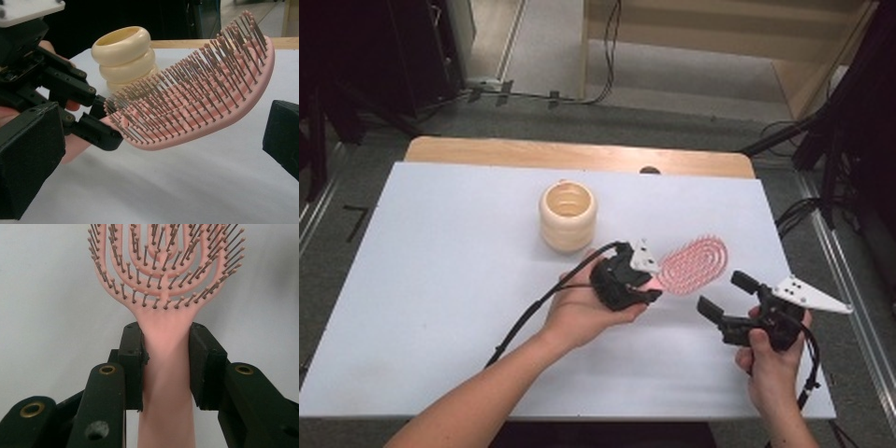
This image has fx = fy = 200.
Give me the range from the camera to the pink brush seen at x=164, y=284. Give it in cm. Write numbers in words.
eight centimetres

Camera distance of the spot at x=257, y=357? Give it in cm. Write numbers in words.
eighteen centimetres

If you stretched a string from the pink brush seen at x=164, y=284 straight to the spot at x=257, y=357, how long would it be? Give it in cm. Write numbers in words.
thirteen centimetres

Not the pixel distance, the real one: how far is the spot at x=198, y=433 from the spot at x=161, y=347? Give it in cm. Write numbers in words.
ten centimetres

